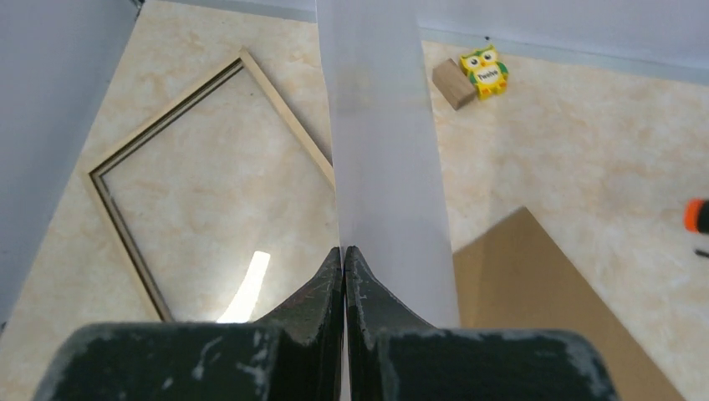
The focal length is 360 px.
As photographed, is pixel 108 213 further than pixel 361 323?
Yes

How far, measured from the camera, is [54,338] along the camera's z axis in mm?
547

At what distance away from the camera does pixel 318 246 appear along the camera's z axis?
1.651 feet

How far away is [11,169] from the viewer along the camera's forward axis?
22.59 inches

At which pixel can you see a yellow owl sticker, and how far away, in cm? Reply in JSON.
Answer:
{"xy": [476, 75], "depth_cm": 49.0}

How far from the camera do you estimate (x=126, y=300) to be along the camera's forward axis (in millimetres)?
538

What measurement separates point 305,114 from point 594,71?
0.406 meters

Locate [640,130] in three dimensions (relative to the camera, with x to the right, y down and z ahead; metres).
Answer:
(0.368, -0.093, 0.459)

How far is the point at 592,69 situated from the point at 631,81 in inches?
1.97

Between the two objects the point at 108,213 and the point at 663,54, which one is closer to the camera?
the point at 663,54

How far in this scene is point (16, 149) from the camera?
0.574m

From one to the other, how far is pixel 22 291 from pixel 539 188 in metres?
0.798

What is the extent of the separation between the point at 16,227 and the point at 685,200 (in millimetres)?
986

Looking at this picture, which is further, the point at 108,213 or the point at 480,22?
the point at 108,213

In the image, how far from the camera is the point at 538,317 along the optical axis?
1.431 feet

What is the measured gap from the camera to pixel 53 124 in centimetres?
61.7

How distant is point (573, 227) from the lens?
1.476ft

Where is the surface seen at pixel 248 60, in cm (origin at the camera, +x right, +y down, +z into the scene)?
(-16.9, -22.7, 57.2)
